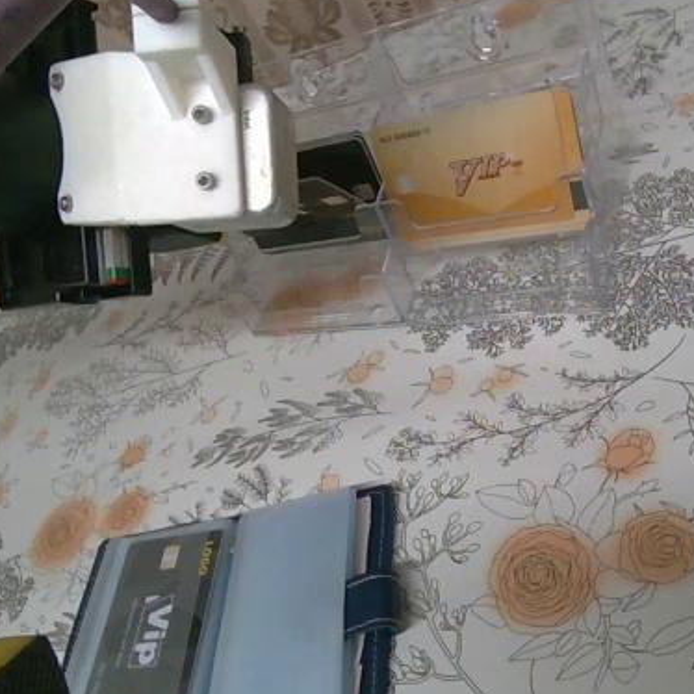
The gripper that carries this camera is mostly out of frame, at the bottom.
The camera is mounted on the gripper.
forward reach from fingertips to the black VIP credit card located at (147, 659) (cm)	15
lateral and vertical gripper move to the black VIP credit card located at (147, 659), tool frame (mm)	left 107, then down 152
